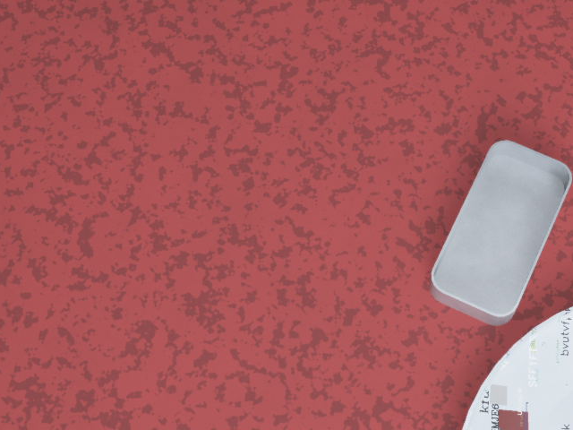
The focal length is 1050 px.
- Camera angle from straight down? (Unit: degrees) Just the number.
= 22
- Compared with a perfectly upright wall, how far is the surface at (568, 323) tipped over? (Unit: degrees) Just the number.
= 59
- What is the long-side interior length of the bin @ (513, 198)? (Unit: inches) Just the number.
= 4.3
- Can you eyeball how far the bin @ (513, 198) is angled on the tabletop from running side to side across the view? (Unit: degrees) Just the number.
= 63
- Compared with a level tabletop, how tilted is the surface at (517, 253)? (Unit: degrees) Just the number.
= 0
